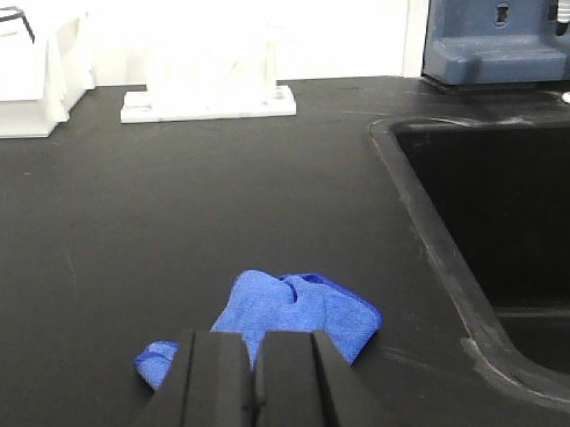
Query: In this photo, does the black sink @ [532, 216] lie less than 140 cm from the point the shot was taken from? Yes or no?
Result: Yes.
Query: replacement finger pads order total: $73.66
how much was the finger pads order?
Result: $73.66
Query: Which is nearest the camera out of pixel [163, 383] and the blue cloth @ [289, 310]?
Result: Pixel [163, 383].
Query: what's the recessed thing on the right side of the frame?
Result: a black sink basin
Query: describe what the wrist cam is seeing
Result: A dark countertop with some crumpled fabric on it, right in front of the gripper's dark fingers. A black recessed basin is set into the counter on the right. Along the back there are white objects and a blue plastic-looking item against a light wall.
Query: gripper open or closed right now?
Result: It looks closed or nearly closed, with the fingers side by side.
